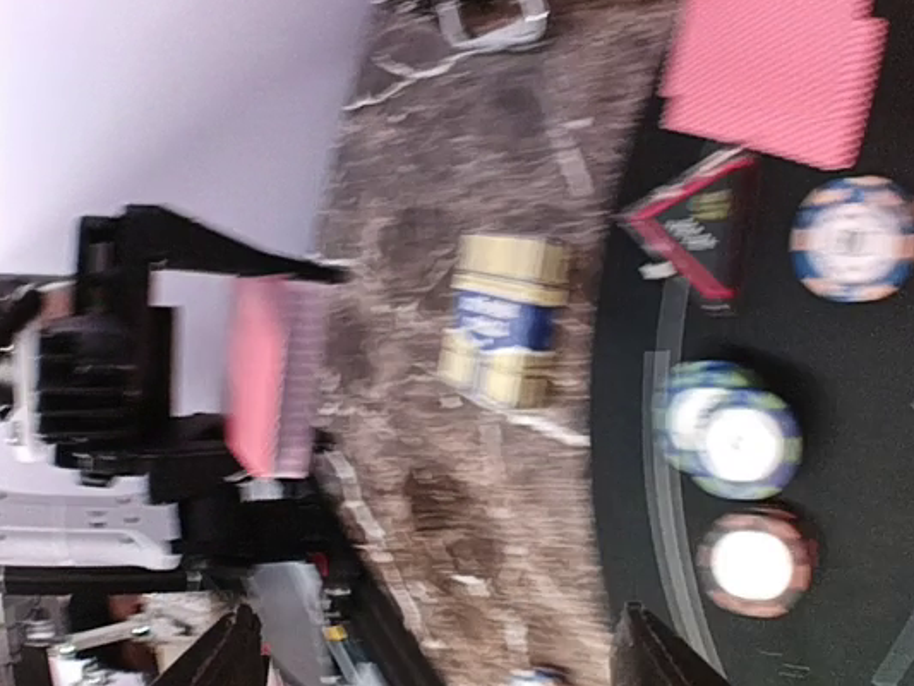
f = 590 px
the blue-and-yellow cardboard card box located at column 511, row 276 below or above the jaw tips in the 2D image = above
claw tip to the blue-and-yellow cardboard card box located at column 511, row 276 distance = 23 centimetres
